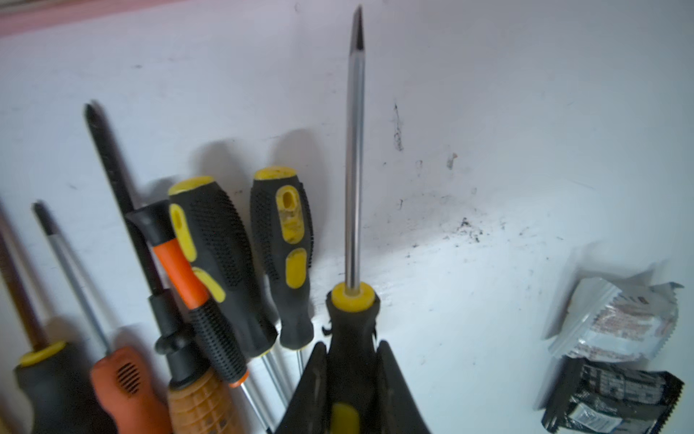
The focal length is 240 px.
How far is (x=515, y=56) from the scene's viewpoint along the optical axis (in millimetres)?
122

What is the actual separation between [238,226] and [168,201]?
0.033 meters

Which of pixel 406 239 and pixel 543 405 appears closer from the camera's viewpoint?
pixel 406 239

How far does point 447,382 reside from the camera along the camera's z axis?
158 millimetres

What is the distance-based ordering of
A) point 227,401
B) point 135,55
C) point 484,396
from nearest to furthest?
point 135,55
point 227,401
point 484,396

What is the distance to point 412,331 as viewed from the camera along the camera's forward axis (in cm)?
14.7

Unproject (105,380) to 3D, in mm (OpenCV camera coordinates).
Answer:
(-113, 72, 113)

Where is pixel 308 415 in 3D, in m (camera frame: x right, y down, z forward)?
(-0.010, 0.048, 0.062)

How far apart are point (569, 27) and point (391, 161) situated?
11.0cm

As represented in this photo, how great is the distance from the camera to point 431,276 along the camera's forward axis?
0.463ft

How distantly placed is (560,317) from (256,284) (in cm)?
19.2

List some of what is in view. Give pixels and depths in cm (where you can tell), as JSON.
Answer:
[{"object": "silver packet", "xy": [615, 323], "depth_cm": 13.7}, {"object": "black-and-yellow flat-blade screwdriver", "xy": [354, 169]}, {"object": "black packet", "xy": [615, 398], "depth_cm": 15.3}]

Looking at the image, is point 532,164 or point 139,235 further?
point 532,164

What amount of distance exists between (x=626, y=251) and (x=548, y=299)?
58 mm

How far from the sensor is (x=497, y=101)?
0.126 metres

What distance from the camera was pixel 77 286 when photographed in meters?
0.116

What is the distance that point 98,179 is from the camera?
0.109 metres

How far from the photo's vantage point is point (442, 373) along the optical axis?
156mm
